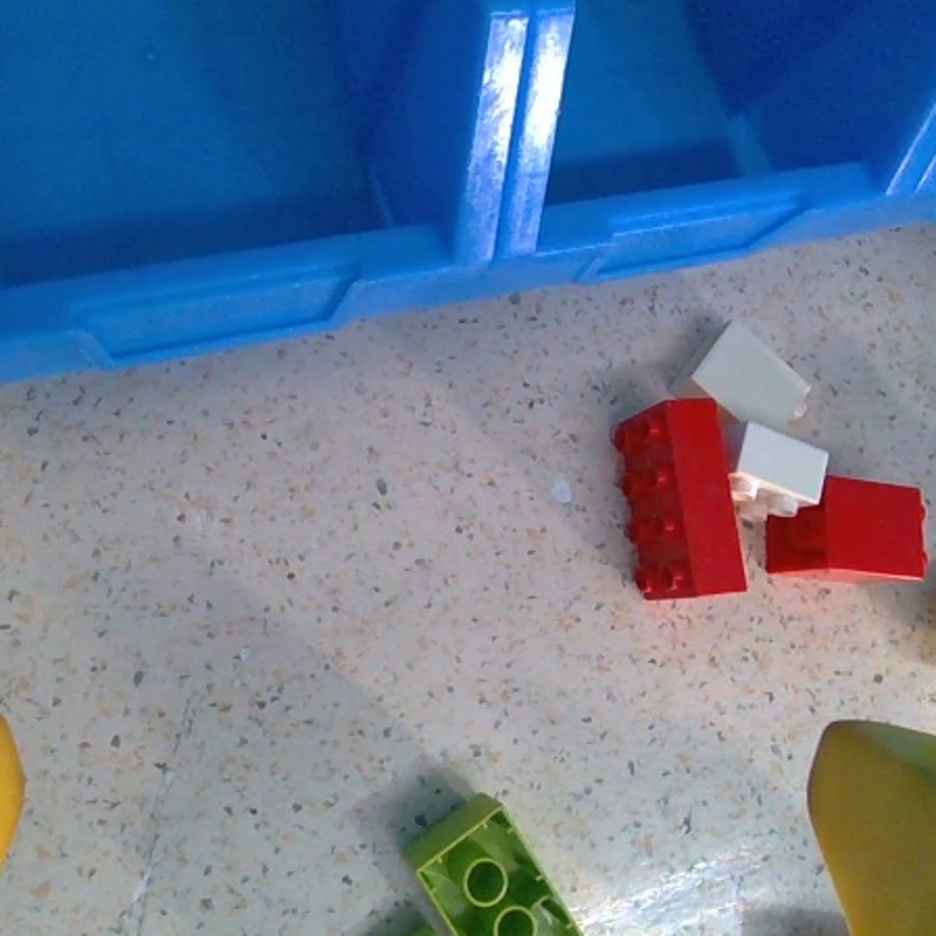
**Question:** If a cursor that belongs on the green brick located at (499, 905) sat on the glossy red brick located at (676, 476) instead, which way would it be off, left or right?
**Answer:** Right

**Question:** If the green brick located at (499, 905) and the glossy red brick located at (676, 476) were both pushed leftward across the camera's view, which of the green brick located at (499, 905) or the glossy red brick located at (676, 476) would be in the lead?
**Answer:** The green brick

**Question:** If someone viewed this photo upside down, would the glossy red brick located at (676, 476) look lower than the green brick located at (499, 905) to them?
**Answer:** Yes

